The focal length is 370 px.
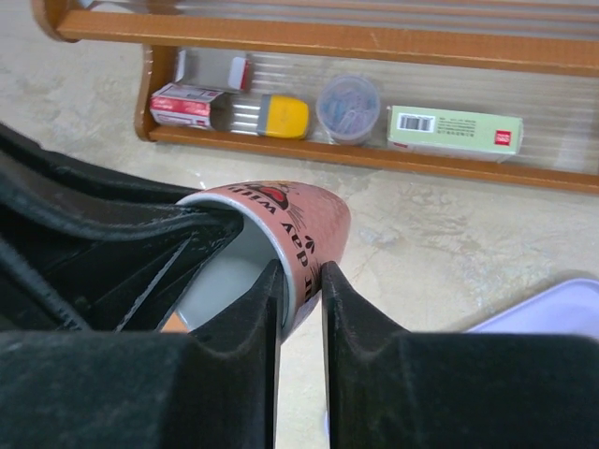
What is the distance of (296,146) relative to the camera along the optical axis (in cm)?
38.2

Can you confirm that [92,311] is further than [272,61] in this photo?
No

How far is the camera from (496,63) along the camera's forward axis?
22.7cm

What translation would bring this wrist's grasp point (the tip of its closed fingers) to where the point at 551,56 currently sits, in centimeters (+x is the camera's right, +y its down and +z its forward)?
(15.1, -12.1, 7.2)

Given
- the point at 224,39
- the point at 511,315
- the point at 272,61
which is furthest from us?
the point at 272,61

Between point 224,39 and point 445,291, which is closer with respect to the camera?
point 224,39

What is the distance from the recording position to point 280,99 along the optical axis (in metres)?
0.385

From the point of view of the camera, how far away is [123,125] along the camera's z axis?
44.3 centimetres

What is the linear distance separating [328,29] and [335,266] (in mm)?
184

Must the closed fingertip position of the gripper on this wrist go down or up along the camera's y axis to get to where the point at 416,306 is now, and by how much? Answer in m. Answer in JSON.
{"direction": "down", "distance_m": 0.063}

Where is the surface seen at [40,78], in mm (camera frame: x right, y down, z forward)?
(-340, -194, 466)

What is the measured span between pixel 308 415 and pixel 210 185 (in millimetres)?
273

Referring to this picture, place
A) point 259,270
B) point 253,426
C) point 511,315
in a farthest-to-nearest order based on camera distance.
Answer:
point 511,315 > point 259,270 > point 253,426

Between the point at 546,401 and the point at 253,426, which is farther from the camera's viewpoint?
the point at 253,426

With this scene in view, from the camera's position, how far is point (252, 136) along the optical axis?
0.396 metres

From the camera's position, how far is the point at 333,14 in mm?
407

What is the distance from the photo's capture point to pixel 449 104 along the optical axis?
38.3 cm

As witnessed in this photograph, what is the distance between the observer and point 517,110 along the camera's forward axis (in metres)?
0.372

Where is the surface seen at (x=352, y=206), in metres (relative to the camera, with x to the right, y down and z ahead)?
(0.050, -0.025, 0.393)

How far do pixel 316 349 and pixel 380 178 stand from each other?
194mm

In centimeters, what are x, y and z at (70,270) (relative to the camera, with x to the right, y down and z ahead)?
(-6.5, 1.1, 10.1)

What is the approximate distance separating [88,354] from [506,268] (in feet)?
1.311

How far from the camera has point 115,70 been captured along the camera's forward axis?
449 millimetres

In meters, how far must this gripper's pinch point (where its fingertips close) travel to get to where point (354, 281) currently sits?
0.247

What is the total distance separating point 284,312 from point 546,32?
0.415 m

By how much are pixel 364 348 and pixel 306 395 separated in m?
0.359

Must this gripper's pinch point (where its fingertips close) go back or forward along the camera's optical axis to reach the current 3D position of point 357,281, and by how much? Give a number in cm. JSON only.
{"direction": "forward", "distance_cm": 23.8}
